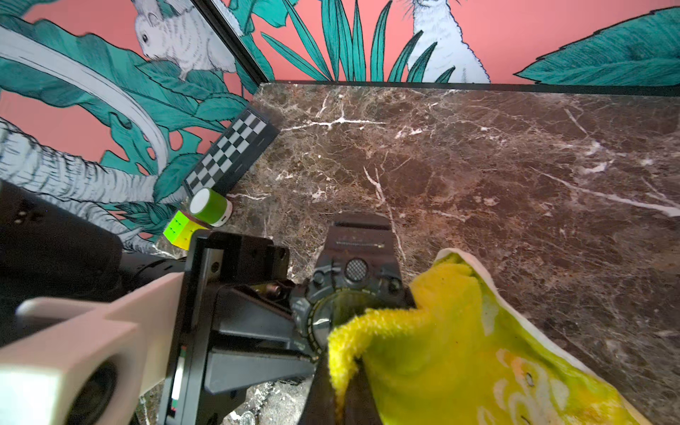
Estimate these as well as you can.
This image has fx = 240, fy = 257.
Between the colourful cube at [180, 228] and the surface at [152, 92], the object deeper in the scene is the surface at [152, 92].
